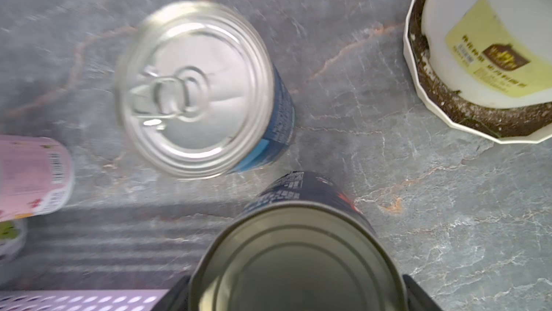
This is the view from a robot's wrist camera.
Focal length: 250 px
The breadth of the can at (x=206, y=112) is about 8 cm.
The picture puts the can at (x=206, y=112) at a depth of 13 cm.
